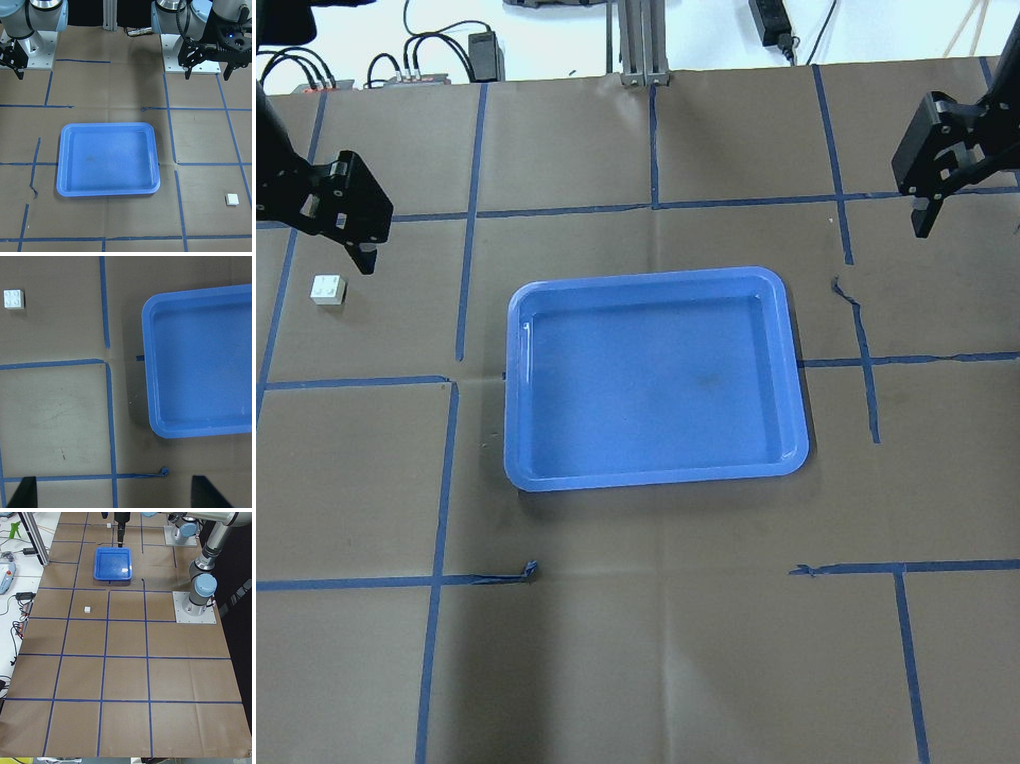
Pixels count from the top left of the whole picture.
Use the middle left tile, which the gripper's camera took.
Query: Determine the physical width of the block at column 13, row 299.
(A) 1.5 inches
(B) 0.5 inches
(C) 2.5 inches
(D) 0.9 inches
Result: A
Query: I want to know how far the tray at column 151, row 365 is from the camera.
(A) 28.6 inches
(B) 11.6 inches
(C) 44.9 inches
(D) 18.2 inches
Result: D
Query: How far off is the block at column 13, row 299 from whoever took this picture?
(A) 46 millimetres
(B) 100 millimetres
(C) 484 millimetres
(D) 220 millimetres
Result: C
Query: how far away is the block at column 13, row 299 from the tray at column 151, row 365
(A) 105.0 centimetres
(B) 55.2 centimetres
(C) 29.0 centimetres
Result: C
